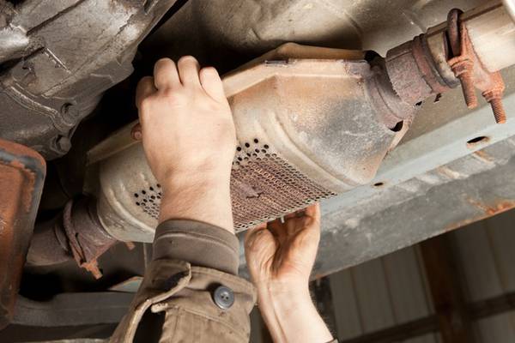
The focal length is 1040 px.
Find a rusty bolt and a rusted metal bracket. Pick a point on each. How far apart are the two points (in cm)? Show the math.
Rusty bolt: at (466, 81), depth ≈ 103.3 cm
Rusted metal bracket: at (472, 69), depth ≈ 103.6 cm
Difference in the image plane ≈ 1.4 cm
Depth difference = 103.6 − 103.3 = 0.3 cm
Distance = √(difference in the image plane² + depth difference²) = √(1.4² + 0.3²) = 1.4 cm
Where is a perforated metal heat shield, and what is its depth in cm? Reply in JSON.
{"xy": [275, 142], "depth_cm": 110.4}
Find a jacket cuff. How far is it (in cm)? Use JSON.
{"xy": [197, 244], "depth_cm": 99.5}
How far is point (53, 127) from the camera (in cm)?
121.8
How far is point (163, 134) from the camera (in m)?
1.09
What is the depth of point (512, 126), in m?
1.23
